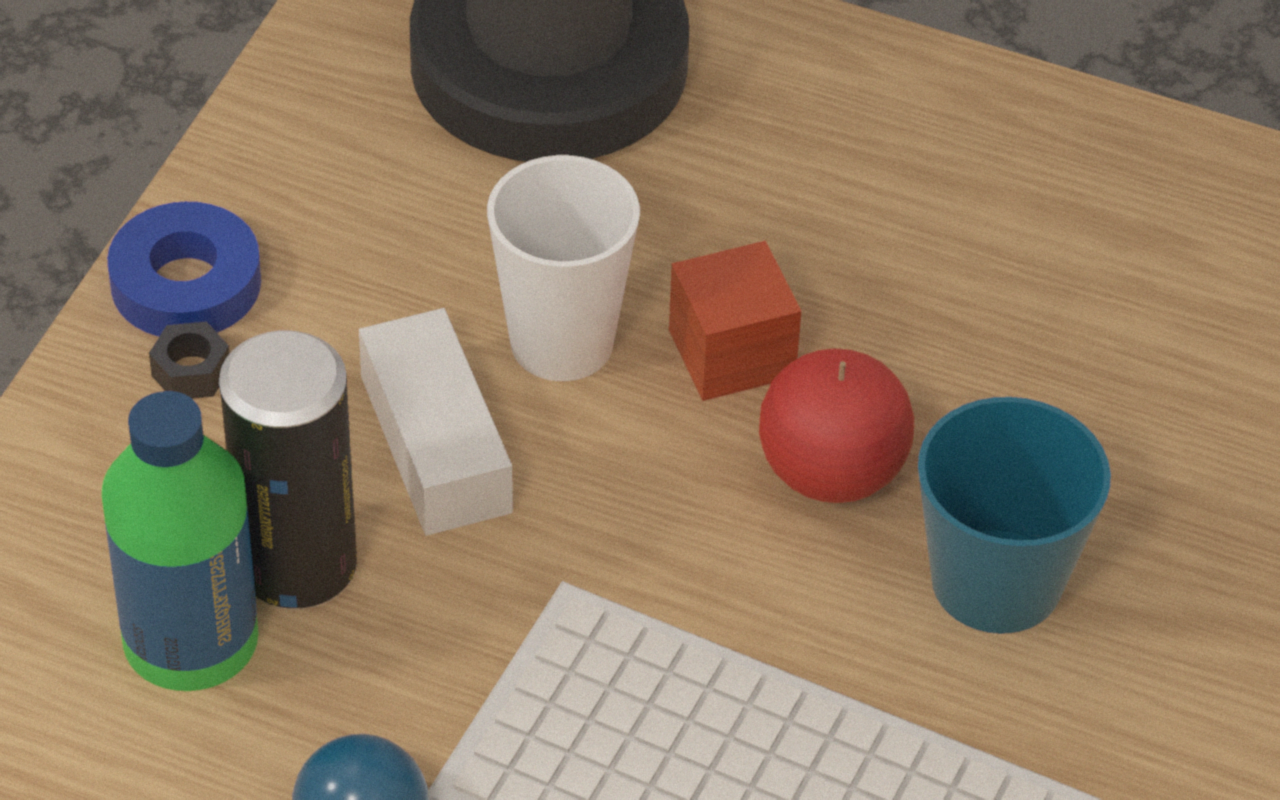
Input: The cup at [562, 295] from the spot at pixel [864, 123], distance in feet? Just the number.
Output: 0.8
Input: Where along the depth axis is the cup at [562, 295], counting from the camera in feet? Just the number.
Output: 5.4
Input: More than 7 ft between the camera and the spot at pixel [214, 650]?
Output: nope
Input: Give the depth of the can at [293, 465] relative to the camera. [feet] Just the number.
Output: 5.0
Input: If I'm looking through this camera, how far away is the spot at pixel [1116, 215] in feet? Just the number.
Output: 5.8
Input: distance from camera to the spot at pixel [864, 123] in feet? Just the number.
Output: 6.0
Input: What distance is the spot at pixel [1234, 773] from the camera at in feet? Just the number.
Output: 5.1
